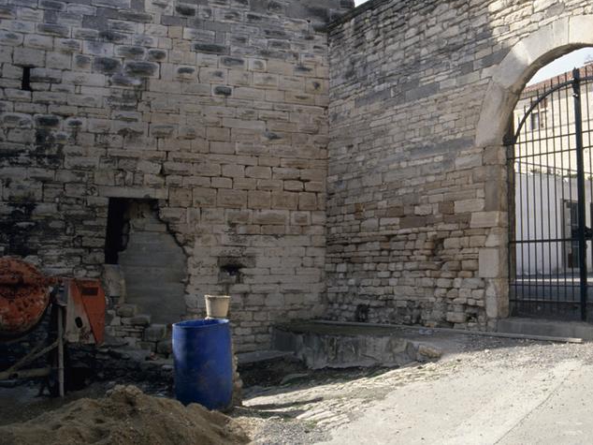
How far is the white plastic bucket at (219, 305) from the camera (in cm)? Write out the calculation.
Edges: (205, 306), (229, 306)
Real size: about 23.1 cm
Size in pixels = 229 - 205 = 24 px
Focal length: about 650 px
Depth = focal length * real size / size in pixels = 650 * 23.1 / 24 = 625.6 cm
